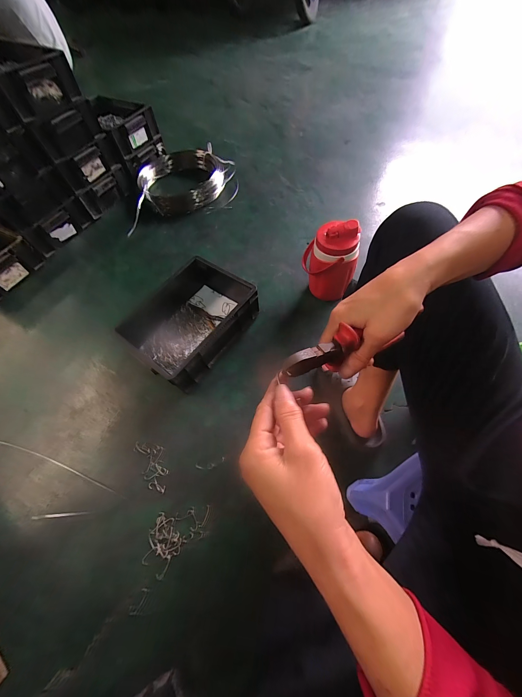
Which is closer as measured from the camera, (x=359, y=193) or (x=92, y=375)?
(x=92, y=375)

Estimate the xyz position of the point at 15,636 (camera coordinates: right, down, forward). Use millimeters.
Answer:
(-465, 545, 483)

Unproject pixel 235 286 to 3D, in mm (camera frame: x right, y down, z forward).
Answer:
(-83, -202, 836)

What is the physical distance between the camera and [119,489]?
586 mm

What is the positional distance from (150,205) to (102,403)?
818 mm

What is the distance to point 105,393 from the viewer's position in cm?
70.5

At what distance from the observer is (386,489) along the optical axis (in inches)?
16.74

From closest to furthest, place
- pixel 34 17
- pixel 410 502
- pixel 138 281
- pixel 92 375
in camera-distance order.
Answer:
pixel 410 502 < pixel 92 375 < pixel 138 281 < pixel 34 17

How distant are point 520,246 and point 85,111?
1306 millimetres

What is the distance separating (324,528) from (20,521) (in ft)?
2.474

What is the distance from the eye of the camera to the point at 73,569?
1.739 feet

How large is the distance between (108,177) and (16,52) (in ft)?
1.244

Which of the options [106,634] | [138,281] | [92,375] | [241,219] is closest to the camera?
[106,634]

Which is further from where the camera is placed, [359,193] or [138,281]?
[359,193]

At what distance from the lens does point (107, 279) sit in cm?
93.4

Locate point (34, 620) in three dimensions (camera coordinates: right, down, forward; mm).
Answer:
(-440, 528, 496)

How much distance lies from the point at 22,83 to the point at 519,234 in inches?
50.41

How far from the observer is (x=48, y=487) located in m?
0.601

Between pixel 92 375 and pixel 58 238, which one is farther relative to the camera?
pixel 58 238

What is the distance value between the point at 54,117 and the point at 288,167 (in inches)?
34.50

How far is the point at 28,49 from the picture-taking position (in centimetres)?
83.1

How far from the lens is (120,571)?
1.692 feet

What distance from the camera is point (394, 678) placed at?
13.5 centimetres
